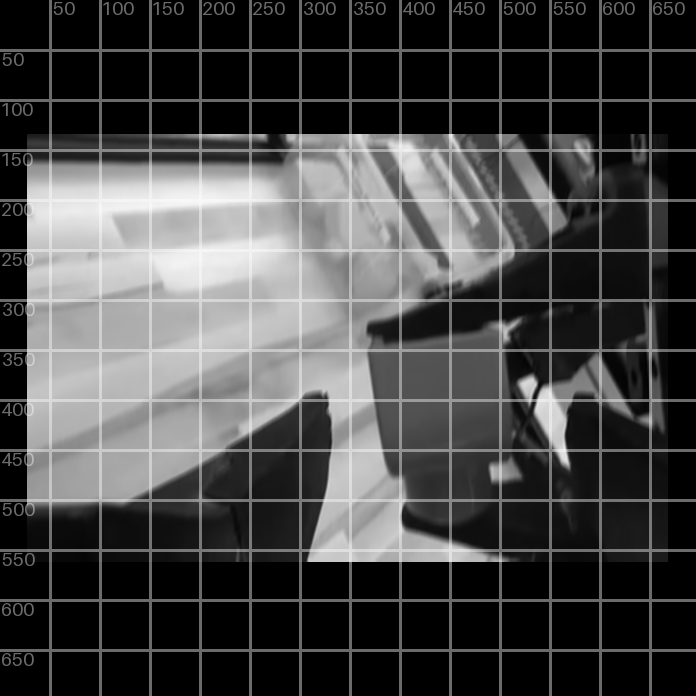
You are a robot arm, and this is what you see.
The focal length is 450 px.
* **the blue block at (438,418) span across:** 1.2 inches.
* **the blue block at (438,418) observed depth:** 4.0 inches.
